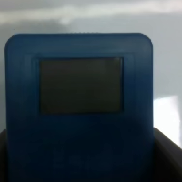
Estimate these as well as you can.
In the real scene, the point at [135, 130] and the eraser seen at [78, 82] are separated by 3.0 centimeters, point to point.
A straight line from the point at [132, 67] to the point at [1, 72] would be 9.0 centimeters long.
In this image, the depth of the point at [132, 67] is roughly 10.7 centimeters.
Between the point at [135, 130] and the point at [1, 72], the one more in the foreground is the point at [135, 130].
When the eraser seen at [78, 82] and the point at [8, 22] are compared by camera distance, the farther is the point at [8, 22].
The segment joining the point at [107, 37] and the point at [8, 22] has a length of 8.5 centimeters.
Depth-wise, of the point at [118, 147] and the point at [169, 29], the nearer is the point at [118, 147].
